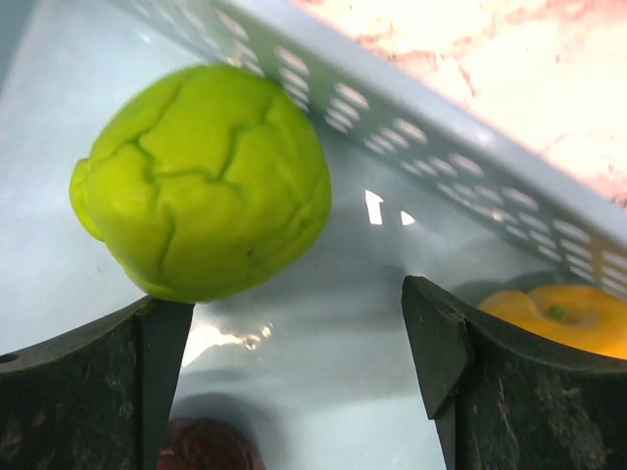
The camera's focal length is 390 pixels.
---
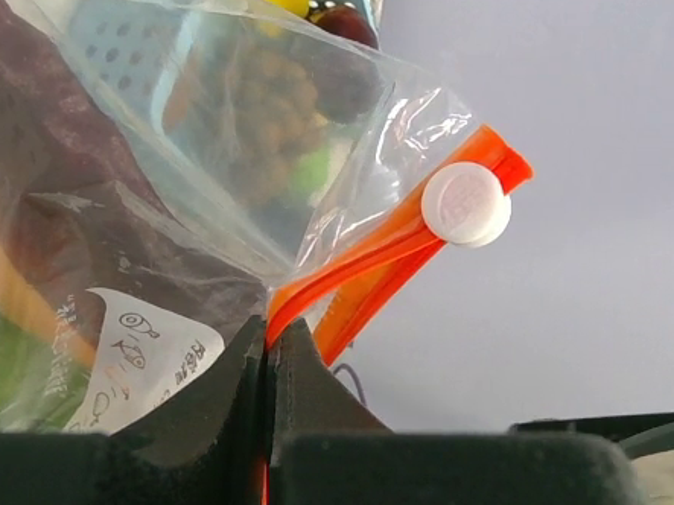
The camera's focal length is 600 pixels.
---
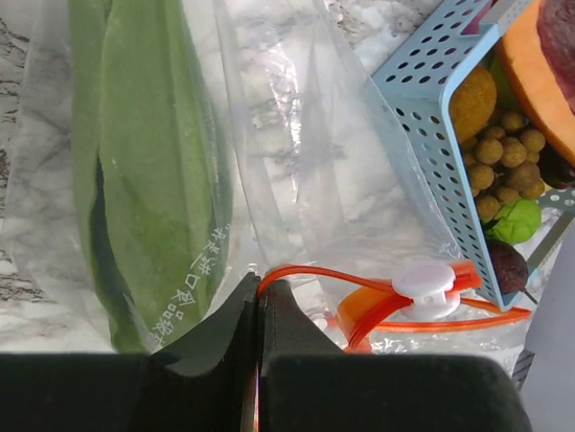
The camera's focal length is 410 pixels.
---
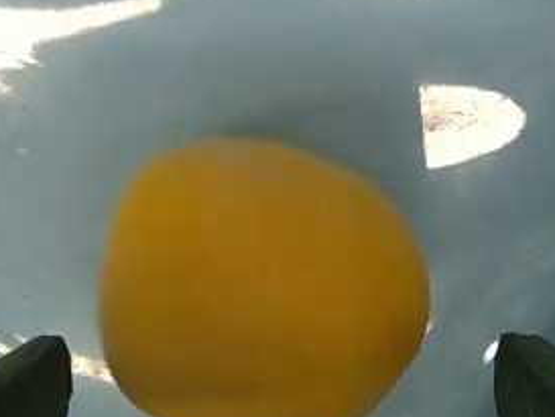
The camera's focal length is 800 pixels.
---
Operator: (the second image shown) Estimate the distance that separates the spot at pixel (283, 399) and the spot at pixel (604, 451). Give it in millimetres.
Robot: 62 millimetres.
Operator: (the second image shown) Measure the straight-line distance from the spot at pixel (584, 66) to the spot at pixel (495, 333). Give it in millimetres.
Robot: 384 millimetres.
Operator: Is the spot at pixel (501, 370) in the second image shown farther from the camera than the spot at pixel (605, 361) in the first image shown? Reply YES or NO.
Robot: YES.
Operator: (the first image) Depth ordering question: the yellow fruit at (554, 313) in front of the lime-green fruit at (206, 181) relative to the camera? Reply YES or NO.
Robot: NO.
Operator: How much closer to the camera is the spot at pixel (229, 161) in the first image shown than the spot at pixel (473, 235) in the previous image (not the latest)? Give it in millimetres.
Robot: 251 millimetres.
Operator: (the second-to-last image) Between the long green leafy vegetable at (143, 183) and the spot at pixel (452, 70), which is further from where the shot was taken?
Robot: The spot at pixel (452, 70).
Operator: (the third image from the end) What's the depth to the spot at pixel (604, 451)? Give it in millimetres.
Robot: 34 millimetres.
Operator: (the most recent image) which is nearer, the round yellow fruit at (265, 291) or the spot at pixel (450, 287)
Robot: The round yellow fruit at (265, 291).
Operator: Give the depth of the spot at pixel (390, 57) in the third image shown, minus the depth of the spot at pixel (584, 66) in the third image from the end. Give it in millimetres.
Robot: -398 millimetres.
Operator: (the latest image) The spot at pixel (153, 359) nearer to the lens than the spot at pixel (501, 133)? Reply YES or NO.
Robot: YES.
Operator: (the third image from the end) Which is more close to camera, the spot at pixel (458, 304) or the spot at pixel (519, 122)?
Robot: The spot at pixel (519, 122).
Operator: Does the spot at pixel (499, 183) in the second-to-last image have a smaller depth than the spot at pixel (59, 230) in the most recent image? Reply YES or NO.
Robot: NO.
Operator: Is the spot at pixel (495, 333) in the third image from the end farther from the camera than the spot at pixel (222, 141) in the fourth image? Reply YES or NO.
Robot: YES.
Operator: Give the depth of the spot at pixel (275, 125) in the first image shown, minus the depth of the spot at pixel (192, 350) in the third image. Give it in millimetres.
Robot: 27 millimetres.
